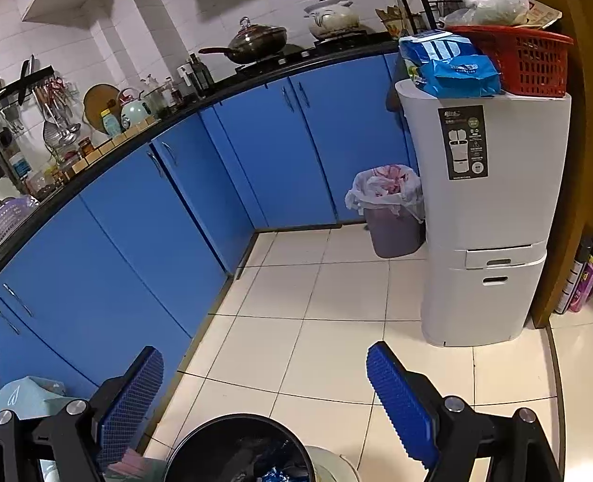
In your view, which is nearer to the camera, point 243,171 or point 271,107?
point 271,107

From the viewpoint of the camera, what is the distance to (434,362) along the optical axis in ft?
2.427

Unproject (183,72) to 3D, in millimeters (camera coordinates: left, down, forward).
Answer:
(582, -946, 1307)

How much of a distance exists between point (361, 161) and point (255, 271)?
0.692 m

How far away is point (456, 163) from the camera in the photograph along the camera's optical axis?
44.2cm

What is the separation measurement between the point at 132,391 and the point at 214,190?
1249 mm

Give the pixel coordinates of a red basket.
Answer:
(524, 61)

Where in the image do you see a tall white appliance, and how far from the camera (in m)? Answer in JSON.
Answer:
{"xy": [491, 212], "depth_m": 0.475}

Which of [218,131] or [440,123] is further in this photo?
[218,131]

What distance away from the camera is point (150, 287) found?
0.886m

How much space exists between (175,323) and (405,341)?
0.812 metres

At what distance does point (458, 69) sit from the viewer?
1.051ft

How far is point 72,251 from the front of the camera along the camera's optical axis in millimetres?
624

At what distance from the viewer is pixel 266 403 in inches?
31.32

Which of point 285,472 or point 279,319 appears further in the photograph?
point 279,319

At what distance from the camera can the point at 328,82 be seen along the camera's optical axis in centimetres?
98.0

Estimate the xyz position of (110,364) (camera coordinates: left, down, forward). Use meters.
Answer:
(0.559, 0.366, 0.684)

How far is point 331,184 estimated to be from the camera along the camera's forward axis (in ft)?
4.173

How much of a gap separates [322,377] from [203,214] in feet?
2.596
